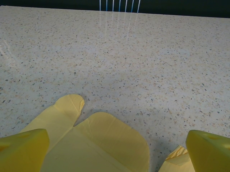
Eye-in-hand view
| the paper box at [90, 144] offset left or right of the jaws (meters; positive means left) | 0.030 |
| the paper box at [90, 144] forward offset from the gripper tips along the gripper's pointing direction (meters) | 0.041 |
